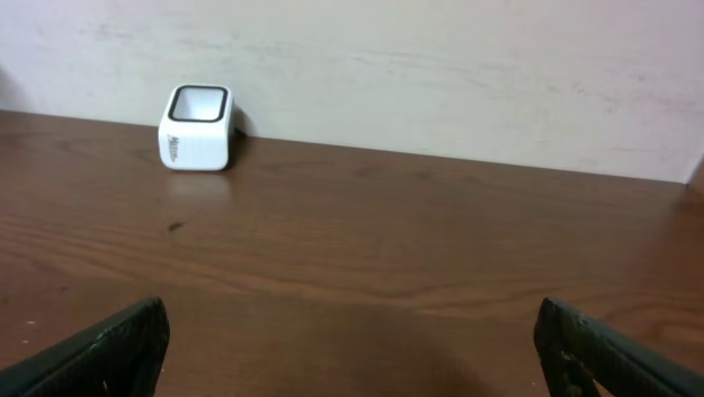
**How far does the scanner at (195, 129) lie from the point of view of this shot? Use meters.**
0.468 meters

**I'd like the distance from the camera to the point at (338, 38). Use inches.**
20.6 inches

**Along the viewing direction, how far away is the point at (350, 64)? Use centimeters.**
54.2 centimeters

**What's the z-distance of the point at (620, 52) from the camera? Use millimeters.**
512 millimeters

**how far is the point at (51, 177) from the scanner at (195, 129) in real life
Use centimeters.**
18.6 centimeters

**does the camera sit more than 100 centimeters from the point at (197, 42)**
No

